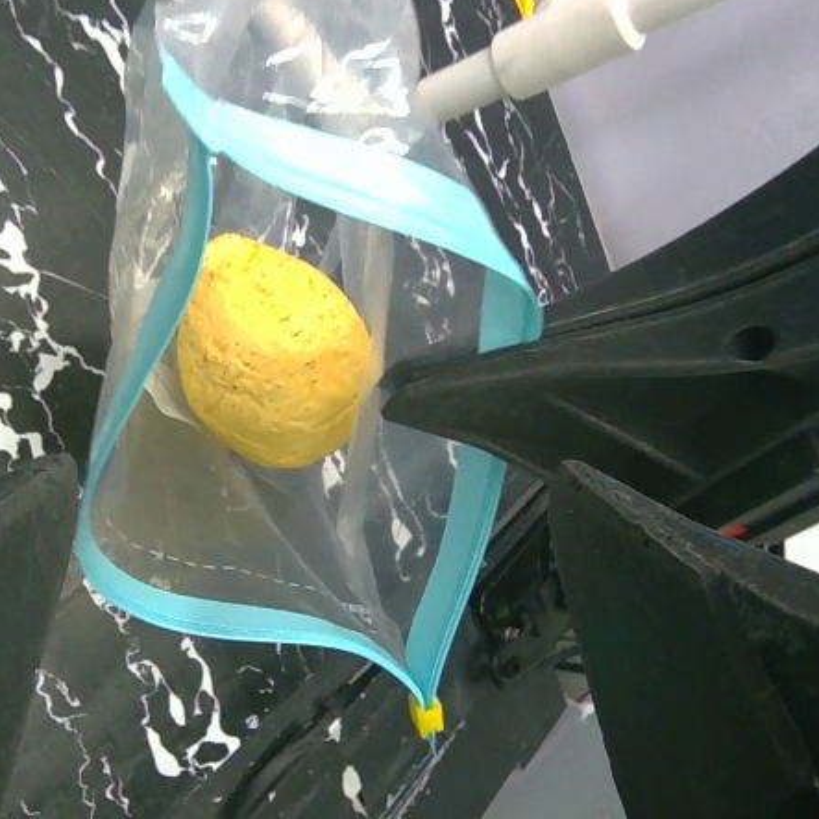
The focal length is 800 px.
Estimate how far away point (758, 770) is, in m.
0.08
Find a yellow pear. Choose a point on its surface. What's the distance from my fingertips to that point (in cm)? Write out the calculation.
Where the fingertips would meet: at (309, 478), depth ≈ 14.9 cm
Yellow pear: at (274, 350), depth ≈ 27.1 cm
Ahead = object depth − fingertip depth = 27.1 − 14.9 = 12.2 cm
Right of the fingertips ≈ -1.4 cm
Down from the fingertips ≈ -2.9 cm
Total distance = √(ahead² + right² + down²) = √(12.2² + (-1.4)² + (-2.9)²) = 12.6 cm
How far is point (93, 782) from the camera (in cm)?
31.4
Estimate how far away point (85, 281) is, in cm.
34.4
